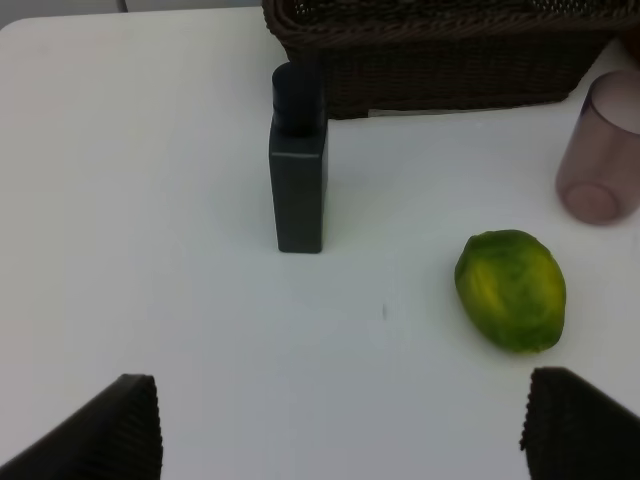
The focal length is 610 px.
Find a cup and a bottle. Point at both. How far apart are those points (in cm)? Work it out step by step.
Cup: at (598, 174), depth ≈ 43.2 cm
Bottle: at (298, 124), depth ≈ 35.8 cm
Difference in the image plane ≈ 21.0 cm
Depth difference = 43.2 - 35.8 = 7.4 cm
Straight-line distance = √(difference in the image plane² + depth difference²) = √(21.0² + 7.4²) = 22.3 cm
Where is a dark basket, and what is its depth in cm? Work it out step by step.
Position in the image: (387, 54)
Edges: (291, 59), (594, 59)
Apparent size = 594 - 291 = 303 px
Real size ≈ 24.5 cm
Distance from the camera = focal length · real size / apparent size = 610 · 24.5 / 303 = 49.3 cm
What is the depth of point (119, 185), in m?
0.506
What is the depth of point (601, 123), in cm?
40.5
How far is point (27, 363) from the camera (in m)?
0.405
